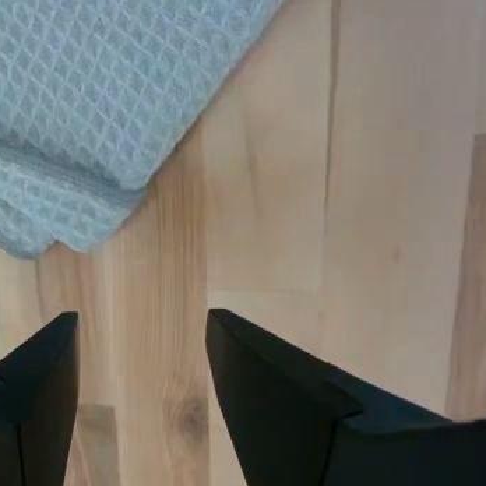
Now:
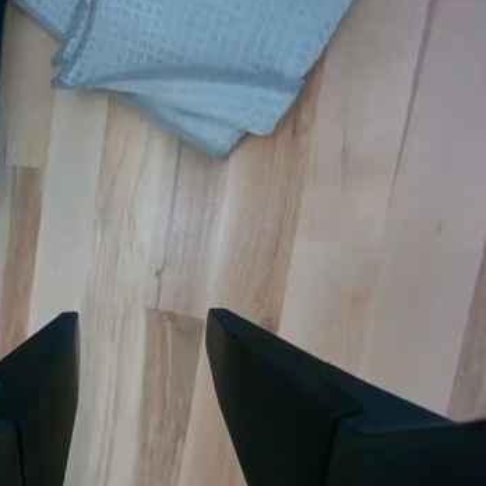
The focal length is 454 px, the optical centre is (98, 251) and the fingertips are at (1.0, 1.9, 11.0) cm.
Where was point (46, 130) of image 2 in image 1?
out of view
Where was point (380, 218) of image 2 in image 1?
[316, 252]
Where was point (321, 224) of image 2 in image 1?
[238, 271]
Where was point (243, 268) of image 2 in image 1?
[148, 340]
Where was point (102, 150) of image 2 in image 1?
out of view
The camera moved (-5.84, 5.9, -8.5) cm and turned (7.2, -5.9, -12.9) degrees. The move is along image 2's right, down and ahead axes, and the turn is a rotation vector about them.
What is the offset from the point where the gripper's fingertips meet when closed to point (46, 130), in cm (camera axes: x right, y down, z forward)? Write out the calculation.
Match in image 1: out of view, so can't triangulate
Depth by eye ≈ 33.3 cm
Right of the camera = (x - centre x) · depth / focal length = (46 - 98) · 33.3 / 454 = -3.8 cm
Down from the camera = (y - centre y) · depth / focal length = (130 - 251) · 33.3 / 454 = -8.9 cm
Offset = (right, down, depth) - fingertips = (-3.8, -8.9, 33.3) - (1.0, 1.9, 11.0) = (-4.8, -10.8, 22.3) cm
Is that point where the fingertips would close? no
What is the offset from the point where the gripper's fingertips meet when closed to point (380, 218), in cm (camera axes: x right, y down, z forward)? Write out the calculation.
Match in image 1: (316, 252)
Lens distortion: small
Without the rotation = (316, 252) rotated by (-7.2, 5.9, 12.9) degrees = (367, 369)
Parallax in y = 369 - 218 = 151 px
Pixels from centre = 369 - 251 = 118 px
Depth = (focal length · move down - pixels from centre · move ahead) / parallax = (454 · 5.9 - 118 · (-8.5)) / 151 = (2678.6 - (-1003)) / 151 = 3681.6 / 151 = 24.4 cm
Right of the camera = (x - centre x) · depth / focal length = (380 - 98) · 24.4 / 454 = 15.2 cm
Down from the camera = (y - centre y) · depth / focal length = (218 - 251) · 24.4 / 454 = -1.8 cm
Offset = (right, down, depth) - fingertips = (15.2, -1.8, 24.4) - (1.0, 1.9, 11.0) = (14.2, -3.7, 13.4) cm
Is that point where the fingertips would close? no
